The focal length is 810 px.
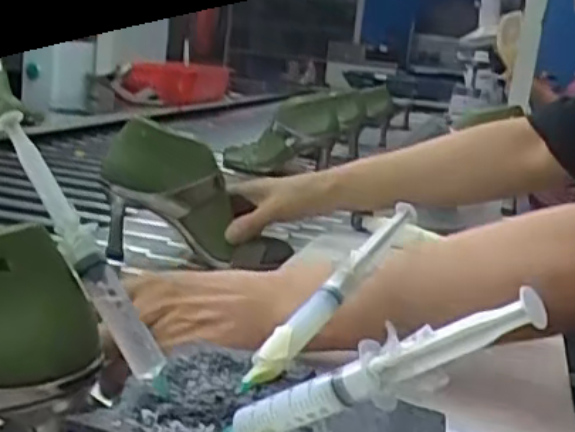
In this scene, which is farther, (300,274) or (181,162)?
(181,162)

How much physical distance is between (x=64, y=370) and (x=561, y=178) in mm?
704

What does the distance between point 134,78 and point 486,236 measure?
6.625 ft

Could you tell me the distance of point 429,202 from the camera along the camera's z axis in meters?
1.055

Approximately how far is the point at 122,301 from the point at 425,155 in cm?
61.1

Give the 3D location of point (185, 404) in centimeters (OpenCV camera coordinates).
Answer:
(-5.1, 9.4, 40.4)

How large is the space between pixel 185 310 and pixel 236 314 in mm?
33

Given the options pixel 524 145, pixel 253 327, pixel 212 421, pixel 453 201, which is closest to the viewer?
pixel 212 421

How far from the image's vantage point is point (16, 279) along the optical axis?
39.9 centimetres

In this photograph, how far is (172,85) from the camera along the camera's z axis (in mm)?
2763

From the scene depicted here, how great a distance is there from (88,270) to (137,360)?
0.168 ft

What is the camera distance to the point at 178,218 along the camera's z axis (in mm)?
935

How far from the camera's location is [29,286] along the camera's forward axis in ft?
1.315

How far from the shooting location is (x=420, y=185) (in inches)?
39.96

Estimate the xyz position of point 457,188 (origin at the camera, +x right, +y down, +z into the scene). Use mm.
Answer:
(214, -35, 1021)

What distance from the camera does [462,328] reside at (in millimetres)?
302

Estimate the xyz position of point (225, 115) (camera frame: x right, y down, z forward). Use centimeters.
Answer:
(-22.8, -36.5, 295.3)

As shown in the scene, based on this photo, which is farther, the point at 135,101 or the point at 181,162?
the point at 135,101

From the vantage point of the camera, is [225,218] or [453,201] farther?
[453,201]

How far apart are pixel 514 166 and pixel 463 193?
94 millimetres

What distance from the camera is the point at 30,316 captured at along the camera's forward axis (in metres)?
0.403

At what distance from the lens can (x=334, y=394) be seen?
33.2 centimetres

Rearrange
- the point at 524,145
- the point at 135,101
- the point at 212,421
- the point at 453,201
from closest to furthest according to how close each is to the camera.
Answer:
1. the point at 212,421
2. the point at 524,145
3. the point at 453,201
4. the point at 135,101
